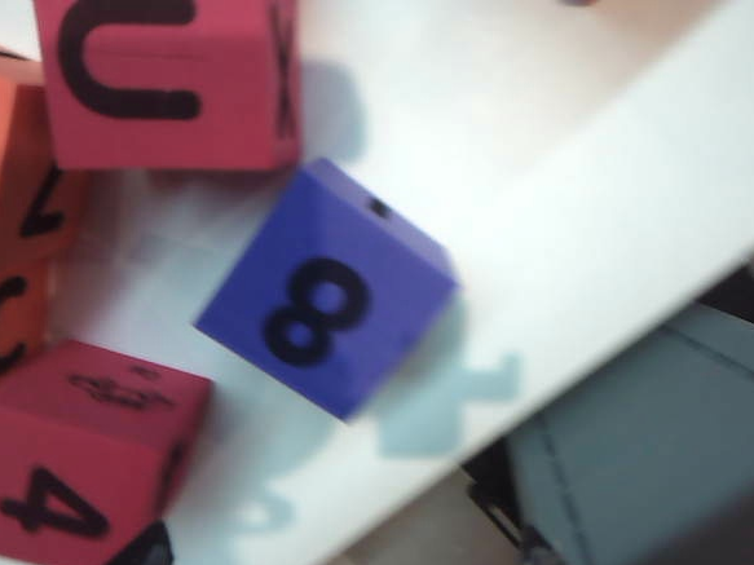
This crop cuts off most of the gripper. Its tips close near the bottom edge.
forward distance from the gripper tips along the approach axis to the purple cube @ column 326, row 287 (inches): 3
